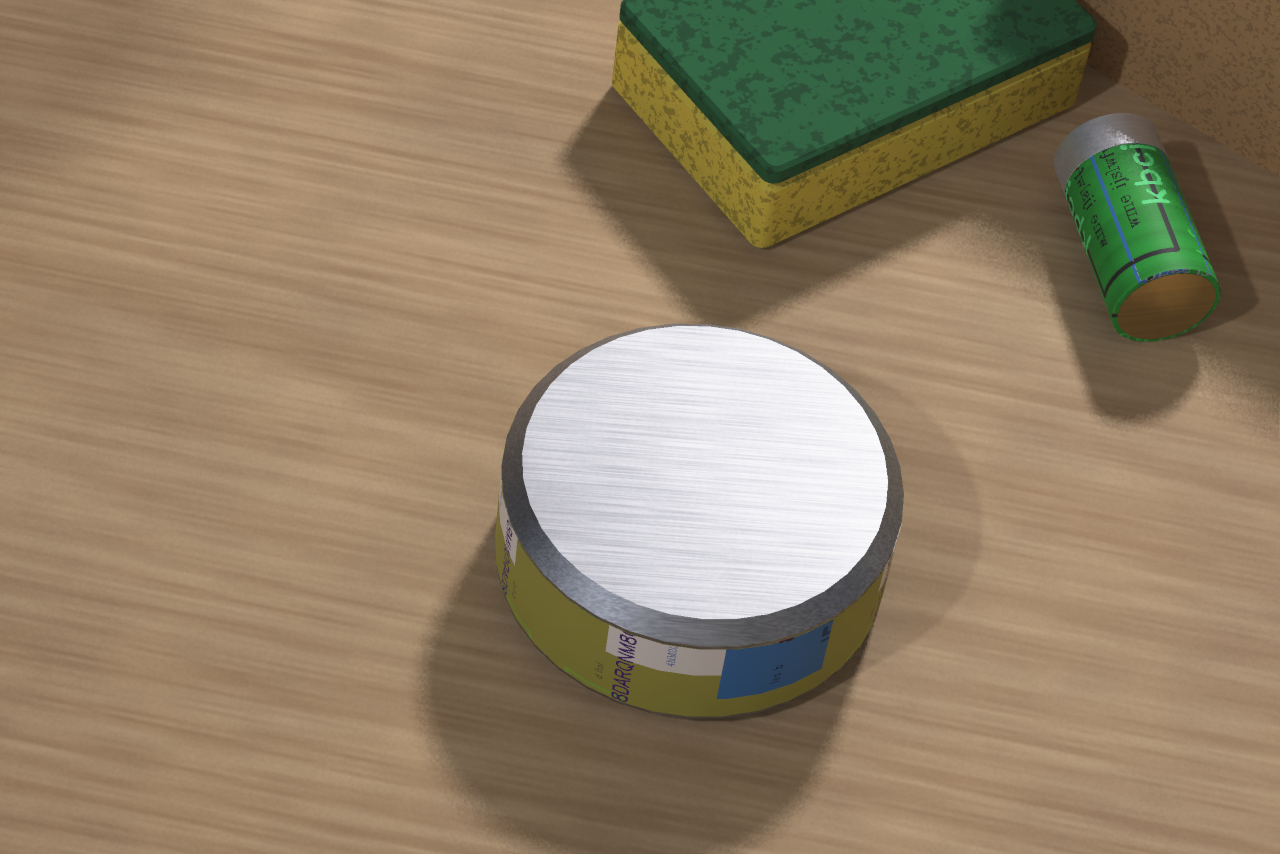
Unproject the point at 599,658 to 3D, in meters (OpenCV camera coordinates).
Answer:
(-0.008, 0.048, 0.632)

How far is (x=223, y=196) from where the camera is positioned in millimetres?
723

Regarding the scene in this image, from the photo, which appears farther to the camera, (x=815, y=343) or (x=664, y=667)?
(x=815, y=343)

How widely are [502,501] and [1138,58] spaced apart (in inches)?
8.79

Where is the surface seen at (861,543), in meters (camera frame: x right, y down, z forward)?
(0.046, 0.024, 0.634)

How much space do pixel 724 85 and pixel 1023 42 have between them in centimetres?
7.5

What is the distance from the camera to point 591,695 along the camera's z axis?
0.647m

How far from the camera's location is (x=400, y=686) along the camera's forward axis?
64.4cm

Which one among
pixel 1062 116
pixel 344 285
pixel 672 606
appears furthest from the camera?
pixel 1062 116

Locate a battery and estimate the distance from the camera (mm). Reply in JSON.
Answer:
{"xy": [1136, 227], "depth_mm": 709}

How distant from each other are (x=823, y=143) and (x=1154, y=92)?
4.12 inches

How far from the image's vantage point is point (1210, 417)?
0.708 metres

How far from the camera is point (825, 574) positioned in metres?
0.628

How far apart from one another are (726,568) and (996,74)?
168 mm

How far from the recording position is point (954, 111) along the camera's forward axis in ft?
2.400

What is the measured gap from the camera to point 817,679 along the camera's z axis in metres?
0.645

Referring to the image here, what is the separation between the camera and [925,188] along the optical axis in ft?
2.444

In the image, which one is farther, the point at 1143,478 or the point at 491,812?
the point at 1143,478
